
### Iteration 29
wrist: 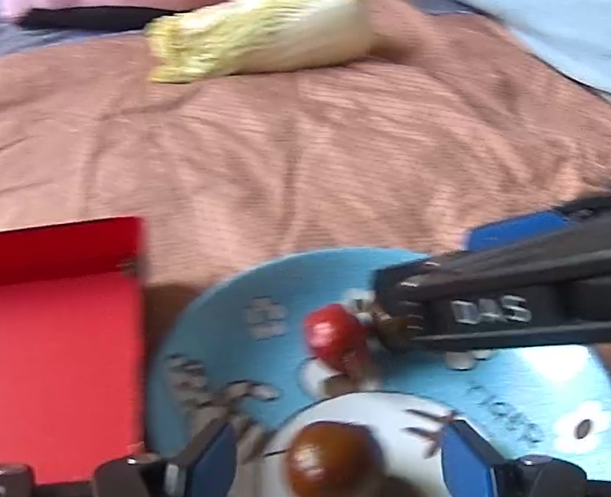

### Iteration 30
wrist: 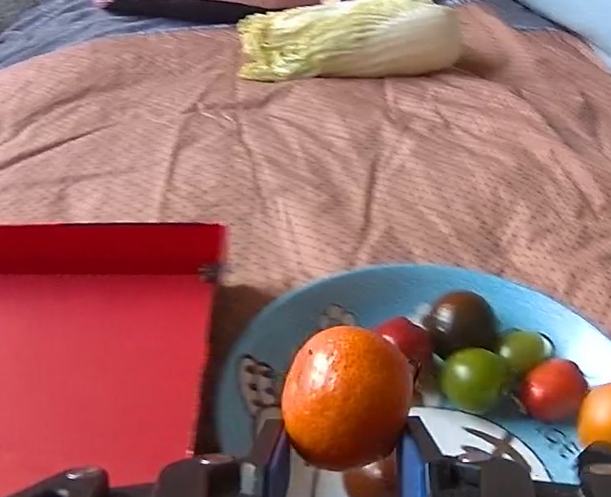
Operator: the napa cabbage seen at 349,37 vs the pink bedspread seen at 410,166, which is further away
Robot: Of the napa cabbage seen at 349,37 and the pink bedspread seen at 410,166, the one sitting further away is the napa cabbage.
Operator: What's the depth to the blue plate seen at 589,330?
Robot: The range from the camera to the blue plate seen at 589,330 is 0.291 m.
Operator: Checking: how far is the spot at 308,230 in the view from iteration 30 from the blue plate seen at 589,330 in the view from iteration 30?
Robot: The vector from the spot at 308,230 in the view from iteration 30 to the blue plate seen at 589,330 in the view from iteration 30 has a length of 0.178 m.
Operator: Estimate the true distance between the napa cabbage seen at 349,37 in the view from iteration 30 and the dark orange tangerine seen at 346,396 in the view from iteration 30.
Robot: The distance of the napa cabbage seen at 349,37 in the view from iteration 30 from the dark orange tangerine seen at 346,396 in the view from iteration 30 is about 0.459 m.
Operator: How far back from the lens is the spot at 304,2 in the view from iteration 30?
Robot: The distance between the lens and the spot at 304,2 in the view from iteration 30 is 0.615 m.
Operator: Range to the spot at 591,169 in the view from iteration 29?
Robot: In camera coordinates, the spot at 591,169 in the view from iteration 29 has a depth of 0.436 m.
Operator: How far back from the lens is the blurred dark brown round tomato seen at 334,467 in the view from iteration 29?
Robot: In camera coordinates, the blurred dark brown round tomato seen at 334,467 in the view from iteration 29 has a depth of 0.208 m.
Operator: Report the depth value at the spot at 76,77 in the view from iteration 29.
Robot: The camera's distance to the spot at 76,77 in the view from iteration 29 comes out to 0.533 m.
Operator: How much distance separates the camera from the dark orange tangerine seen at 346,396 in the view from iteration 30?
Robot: From the lens, the dark orange tangerine seen at 346,396 in the view from iteration 30 is about 0.134 m away.
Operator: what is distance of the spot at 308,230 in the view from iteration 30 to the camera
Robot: The scene depth at the spot at 308,230 in the view from iteration 30 is 0.376 m.
